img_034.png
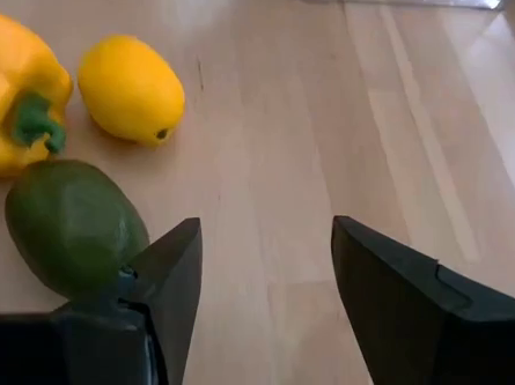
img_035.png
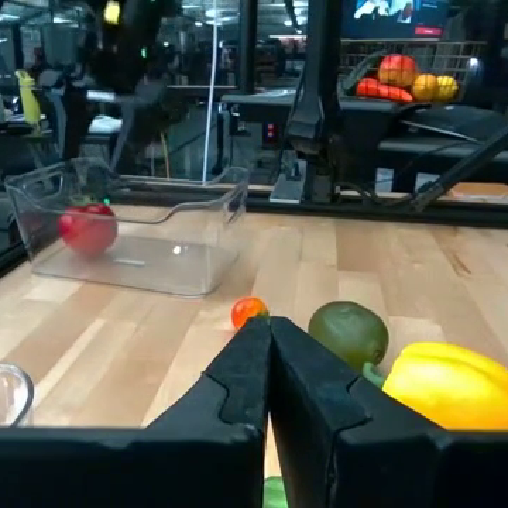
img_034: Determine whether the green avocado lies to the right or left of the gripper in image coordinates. left
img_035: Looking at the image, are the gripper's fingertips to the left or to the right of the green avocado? left
